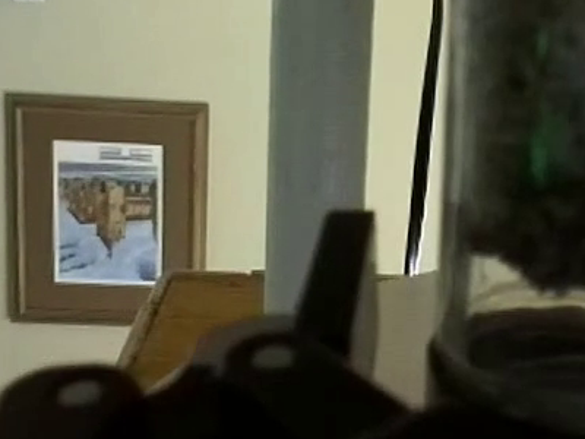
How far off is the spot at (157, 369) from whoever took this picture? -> 0.543 m
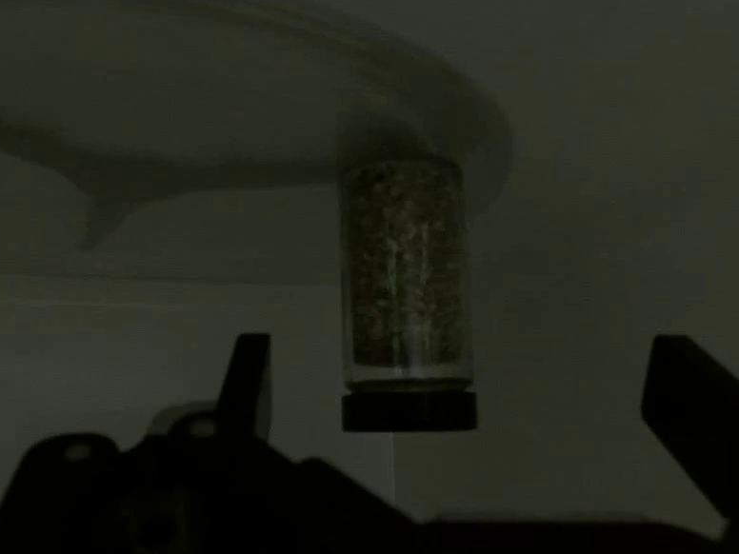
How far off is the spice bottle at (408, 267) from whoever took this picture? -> 0.220 m
